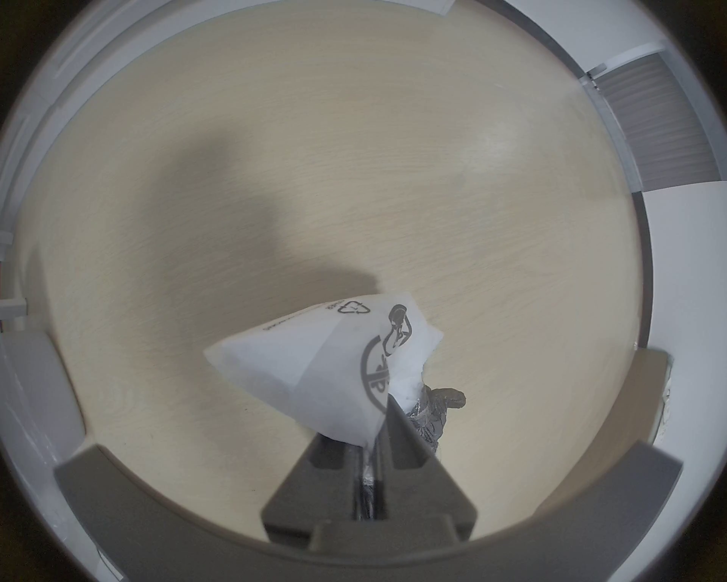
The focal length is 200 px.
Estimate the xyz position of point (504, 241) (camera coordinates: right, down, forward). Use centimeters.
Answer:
(14.8, -5.2, 17.5)

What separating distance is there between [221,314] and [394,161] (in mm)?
180

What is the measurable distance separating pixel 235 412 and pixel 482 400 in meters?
0.236

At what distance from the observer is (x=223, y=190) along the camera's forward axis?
11.7 centimetres

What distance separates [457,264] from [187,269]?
217mm

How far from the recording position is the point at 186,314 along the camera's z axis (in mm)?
114

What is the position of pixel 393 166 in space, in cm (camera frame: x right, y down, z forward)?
(2.6, -10.4, 14.6)

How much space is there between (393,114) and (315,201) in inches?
4.62

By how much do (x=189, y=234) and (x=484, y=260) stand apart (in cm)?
25.2

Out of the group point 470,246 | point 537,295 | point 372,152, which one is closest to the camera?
point 372,152

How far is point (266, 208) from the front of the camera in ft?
0.412

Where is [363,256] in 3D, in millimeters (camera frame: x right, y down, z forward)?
(0, -25, 142)

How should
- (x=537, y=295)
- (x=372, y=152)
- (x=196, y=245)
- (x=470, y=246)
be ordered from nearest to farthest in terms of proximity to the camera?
(x=196, y=245) < (x=372, y=152) < (x=470, y=246) < (x=537, y=295)

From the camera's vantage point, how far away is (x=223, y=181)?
117mm

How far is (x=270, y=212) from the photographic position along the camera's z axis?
12.6 cm

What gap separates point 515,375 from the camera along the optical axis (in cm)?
18.7

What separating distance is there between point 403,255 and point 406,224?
0.99 inches

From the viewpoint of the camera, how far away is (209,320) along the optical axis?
11.8 cm

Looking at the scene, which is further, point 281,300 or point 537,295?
point 537,295

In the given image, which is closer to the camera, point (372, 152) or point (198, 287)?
point (198, 287)

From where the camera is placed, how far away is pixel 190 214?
112 millimetres

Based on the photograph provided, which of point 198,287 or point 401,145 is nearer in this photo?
point 198,287

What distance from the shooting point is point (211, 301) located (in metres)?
0.119
